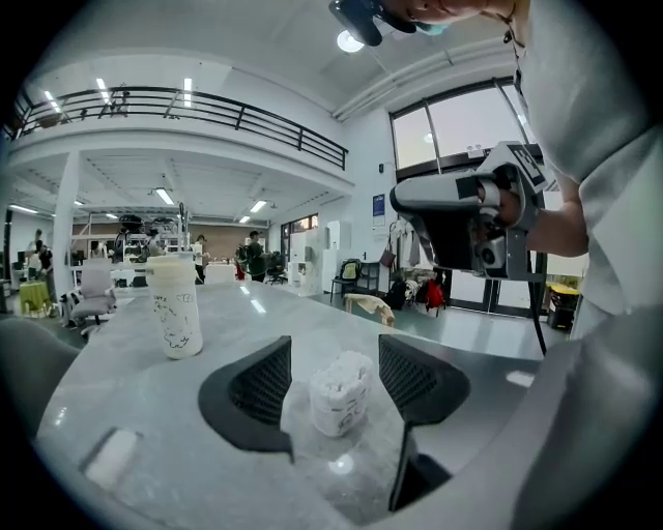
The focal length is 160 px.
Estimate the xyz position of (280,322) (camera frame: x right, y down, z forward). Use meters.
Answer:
(-0.142, 0.163, 0.387)

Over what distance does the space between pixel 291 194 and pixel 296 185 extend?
508 millimetres

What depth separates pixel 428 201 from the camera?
11.6 centimetres

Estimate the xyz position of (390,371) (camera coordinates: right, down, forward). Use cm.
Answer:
(3.1, 6.2, 7.5)

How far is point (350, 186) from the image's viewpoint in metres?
3.49

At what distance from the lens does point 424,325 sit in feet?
6.23

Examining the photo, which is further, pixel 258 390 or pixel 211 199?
pixel 211 199

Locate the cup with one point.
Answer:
(175,305)

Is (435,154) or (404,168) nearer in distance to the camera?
(435,154)

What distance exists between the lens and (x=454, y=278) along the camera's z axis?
2.28 meters

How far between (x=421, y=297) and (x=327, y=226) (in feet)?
8.40

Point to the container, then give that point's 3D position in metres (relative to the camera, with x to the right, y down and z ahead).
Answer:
[341,391], at (0.006, 0.112, 0.111)

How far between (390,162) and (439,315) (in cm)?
301.0

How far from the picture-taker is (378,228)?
3062 millimetres

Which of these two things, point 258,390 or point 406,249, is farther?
point 406,249

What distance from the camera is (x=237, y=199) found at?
385.6 centimetres

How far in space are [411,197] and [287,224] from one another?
5590 mm

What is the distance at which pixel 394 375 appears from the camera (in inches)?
2.80

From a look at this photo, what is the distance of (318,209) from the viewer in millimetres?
4379
